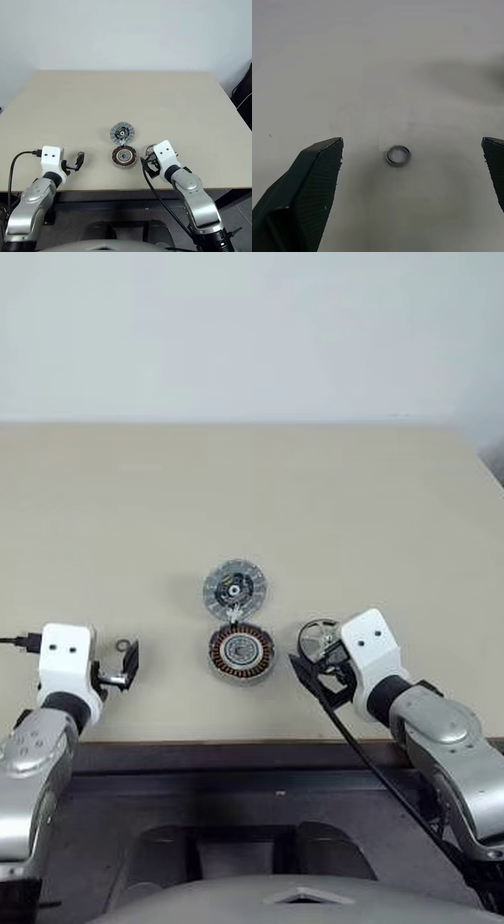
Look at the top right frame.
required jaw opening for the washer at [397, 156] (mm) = 21
